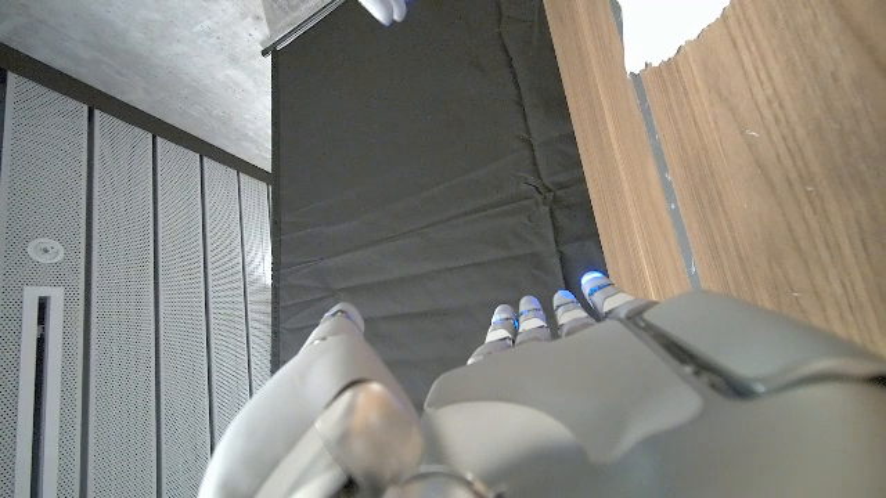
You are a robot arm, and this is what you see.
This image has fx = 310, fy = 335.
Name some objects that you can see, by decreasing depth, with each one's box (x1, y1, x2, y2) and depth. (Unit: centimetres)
1. black fabric sheet: [273, 0, 605, 407], 75.7 cm
2. wooden panel: [544, 0, 689, 299], 35.1 cm

